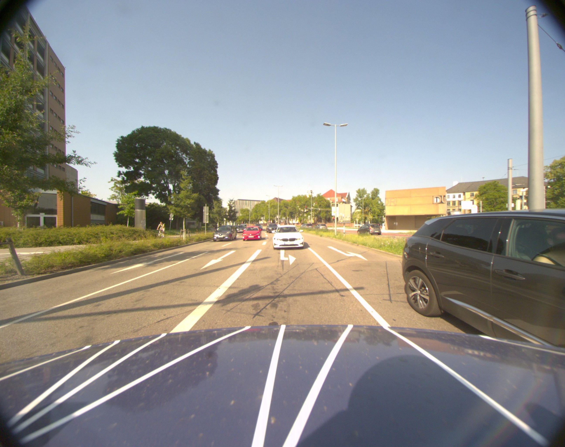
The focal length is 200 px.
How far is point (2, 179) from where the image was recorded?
5.37 meters

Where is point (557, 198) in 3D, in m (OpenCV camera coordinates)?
(77.53, -7.75, 56.12)

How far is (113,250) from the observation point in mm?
9718

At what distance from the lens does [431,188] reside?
34.4 metres

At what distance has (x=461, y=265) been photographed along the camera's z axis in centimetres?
240

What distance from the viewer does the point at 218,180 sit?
3857cm

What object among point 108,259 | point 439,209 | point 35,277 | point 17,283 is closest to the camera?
point 17,283

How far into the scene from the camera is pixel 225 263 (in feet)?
28.5

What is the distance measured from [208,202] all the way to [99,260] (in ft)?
111

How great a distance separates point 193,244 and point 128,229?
7.36 meters

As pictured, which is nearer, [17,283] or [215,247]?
[17,283]

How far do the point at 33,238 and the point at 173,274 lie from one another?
14.8m

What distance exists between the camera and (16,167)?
596 centimetres

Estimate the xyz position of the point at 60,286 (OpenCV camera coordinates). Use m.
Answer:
(-6.79, 1.83, 6.04)

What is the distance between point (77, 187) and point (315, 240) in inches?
614

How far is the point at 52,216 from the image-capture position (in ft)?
64.0

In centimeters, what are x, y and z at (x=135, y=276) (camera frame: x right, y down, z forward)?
(-523, 177, 698)

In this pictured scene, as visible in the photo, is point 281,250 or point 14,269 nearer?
point 14,269

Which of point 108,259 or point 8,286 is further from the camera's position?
point 108,259

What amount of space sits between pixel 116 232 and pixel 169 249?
7774 mm

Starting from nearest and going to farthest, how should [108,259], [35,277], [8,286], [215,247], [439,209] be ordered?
[8,286] → [35,277] → [108,259] → [215,247] → [439,209]

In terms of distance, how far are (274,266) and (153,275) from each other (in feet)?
14.2

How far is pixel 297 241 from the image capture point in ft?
40.0
